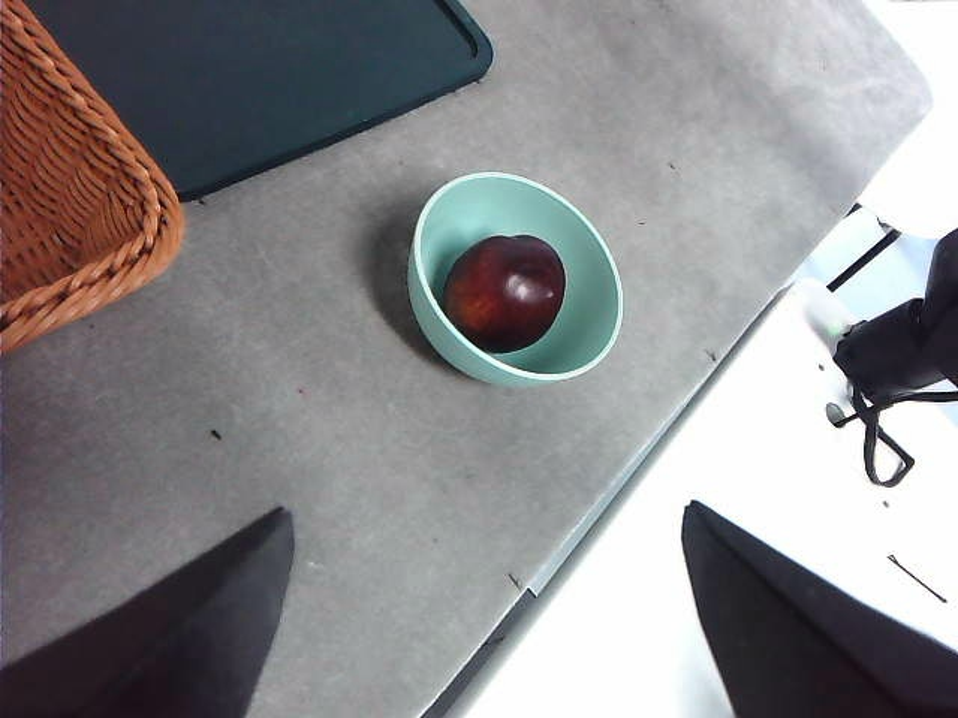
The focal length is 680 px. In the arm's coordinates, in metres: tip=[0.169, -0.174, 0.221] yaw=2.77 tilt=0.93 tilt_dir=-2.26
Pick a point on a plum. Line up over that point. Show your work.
Plum: at (505, 292)
Going straight down, the gripper lands at: (309, 648)
Gap right in the picture ≈ 0.068 m
Gap up in the picture ≈ 0.163 m
Picture right, in the arm's axes = (cos(yaw), sin(yaw)) = (cos(2.77), sin(2.77)) = (-0.932, 0.363)
Picture up, in the arm's axes = (-sin(yaw), cos(yaw)) = (-0.363, -0.932)
Move = gap right · picture right + gap up · picture up = 0.068 · (-0.932, 0.363) + 0.163 · (-0.363, -0.932) = (-0.123, -0.127) m
Goal = tip + move = (0.169, -0.174) + (-0.123, -0.127) = (0.046, -0.301) m
Distance to move = √((-0.123)² + (-0.127)²) = 0.177 m
Lined up already (within 0.02 m)? 0.177 ≥ 0.02, so no
